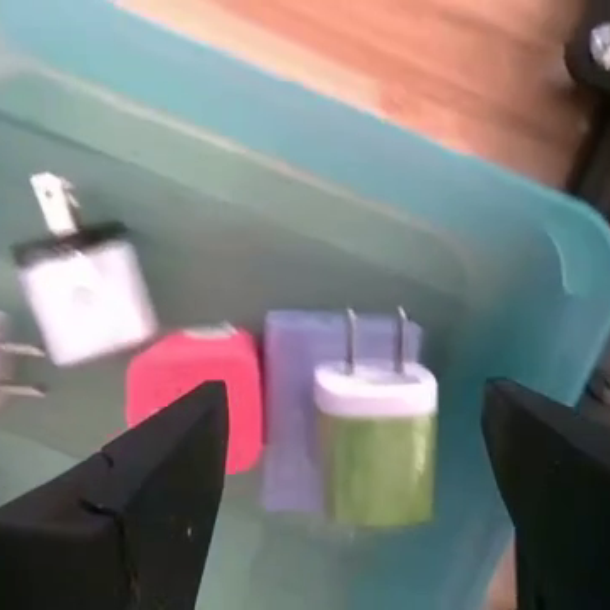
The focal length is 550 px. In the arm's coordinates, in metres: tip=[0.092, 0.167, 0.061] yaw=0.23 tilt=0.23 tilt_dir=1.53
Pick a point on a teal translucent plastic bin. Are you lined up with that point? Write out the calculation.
Teal translucent plastic bin: at (297, 209)
Spot straight below the gripper: (349, 360)
Error right in the picture ≈ -0.012 m
Error up in the picture ≈ 0.039 m
Picture right, in the arm's axes = (cos(yaw), sin(yaw)) = (cos(0.23), sin(0.23)) = (0.974, 0.228)
Picture up, in the arm's axes = (-sin(yaw), cos(yaw)) = (-0.228, 0.974)
Move = error right × picture right + error up × picture up = -0.012 × (0.974, 0.228) + 0.039 × (-0.228, 0.974) = (-0.021, 0.035) m
Goal = tip + move = (0.092, 0.167) + (-0.021, 0.035) = (0.071, 0.202) m
Distance to move = √((-0.021)² + 0.035²) = 0.041 m
Lined up (within 0.02 m)? 0.041 ≥ 0.02, so no
